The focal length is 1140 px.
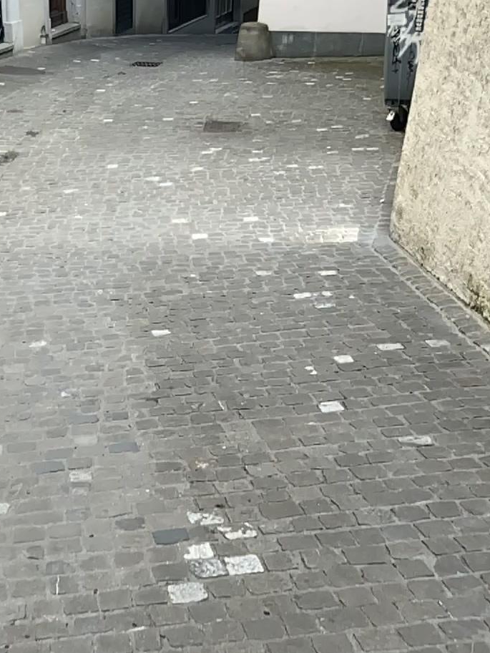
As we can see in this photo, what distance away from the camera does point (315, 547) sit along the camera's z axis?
3.16m

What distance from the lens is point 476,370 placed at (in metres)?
4.61

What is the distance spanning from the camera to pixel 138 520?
132 inches

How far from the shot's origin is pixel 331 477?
3619mm

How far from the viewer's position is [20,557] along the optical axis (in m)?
3.13

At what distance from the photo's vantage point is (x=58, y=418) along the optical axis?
4.20 metres

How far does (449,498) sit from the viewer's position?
136 inches

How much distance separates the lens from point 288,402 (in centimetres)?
429
